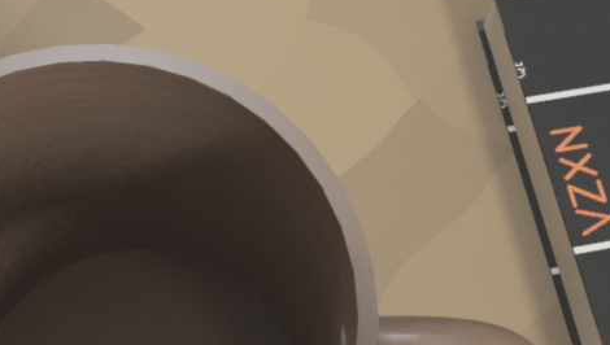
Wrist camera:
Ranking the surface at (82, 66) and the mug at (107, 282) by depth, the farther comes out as the mug at (107, 282).
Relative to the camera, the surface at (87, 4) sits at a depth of 290mm.
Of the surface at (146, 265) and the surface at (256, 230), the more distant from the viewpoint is the surface at (146, 265).
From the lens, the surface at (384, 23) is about 294mm away.
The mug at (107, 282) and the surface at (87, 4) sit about 83mm from each other.
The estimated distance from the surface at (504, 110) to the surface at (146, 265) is 106mm.
